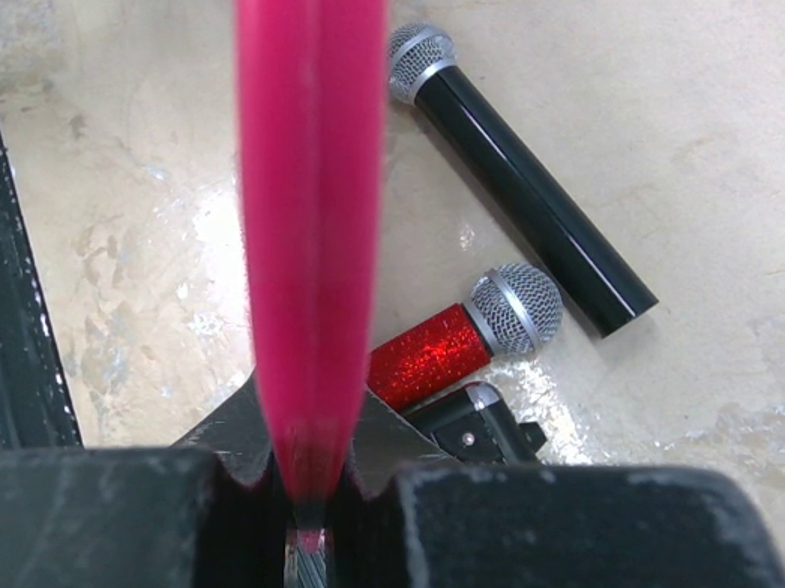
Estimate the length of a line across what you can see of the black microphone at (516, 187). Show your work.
Physical span ~ 22.2 cm
Endpoints: (395, 33), (625, 324)
Span in pixels = sqrt((625 - 395)**2 + (324 - 33)**2) = 371 px
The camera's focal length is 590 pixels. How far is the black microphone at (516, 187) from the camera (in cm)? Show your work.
Depth = focal length * physical span / span in pixels = 590 * 22.2 / 371 = 35.3 cm
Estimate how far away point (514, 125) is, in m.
0.38
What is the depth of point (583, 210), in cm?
35.7
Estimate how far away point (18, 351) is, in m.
0.44
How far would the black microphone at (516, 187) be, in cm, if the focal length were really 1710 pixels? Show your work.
Depth = focal length * physical span / span in pixels = 1710 * 22.2 / 371 = 102.3 cm
